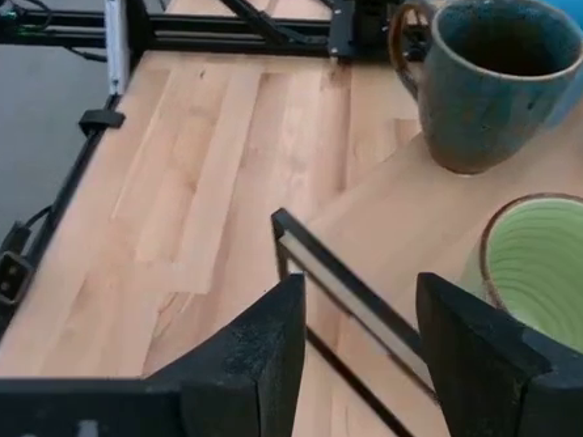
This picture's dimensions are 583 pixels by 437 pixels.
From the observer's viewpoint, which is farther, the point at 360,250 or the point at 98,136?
the point at 98,136

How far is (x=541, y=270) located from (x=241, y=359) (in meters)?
0.221

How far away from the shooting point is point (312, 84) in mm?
639

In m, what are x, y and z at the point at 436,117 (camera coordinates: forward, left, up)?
(0.304, -0.107, 0.075)

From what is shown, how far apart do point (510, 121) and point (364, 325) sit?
0.170 m

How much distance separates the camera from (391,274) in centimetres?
29.4

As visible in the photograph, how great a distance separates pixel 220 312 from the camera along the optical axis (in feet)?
1.473

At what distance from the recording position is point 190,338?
43.5 centimetres

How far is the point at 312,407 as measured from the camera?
391 millimetres

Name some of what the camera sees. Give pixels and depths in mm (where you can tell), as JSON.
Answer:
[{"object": "green mug", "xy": [581, 281], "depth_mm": 212}, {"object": "dark teal speckled mug", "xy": [491, 79], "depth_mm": 253}, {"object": "light blue mug", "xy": [582, 16]}, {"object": "pale wooden shelf", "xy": [435, 192], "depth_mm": 334}]

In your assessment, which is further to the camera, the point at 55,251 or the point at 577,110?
the point at 55,251

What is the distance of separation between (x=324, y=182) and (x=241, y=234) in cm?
12.4

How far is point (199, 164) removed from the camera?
0.563m

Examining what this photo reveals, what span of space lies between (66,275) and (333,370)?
308 mm

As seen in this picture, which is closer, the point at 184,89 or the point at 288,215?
the point at 288,215

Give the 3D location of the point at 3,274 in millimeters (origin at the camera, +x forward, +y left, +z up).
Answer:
(445, 287, -56)

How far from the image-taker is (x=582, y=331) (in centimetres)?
21.5

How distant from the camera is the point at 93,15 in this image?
0.754 m
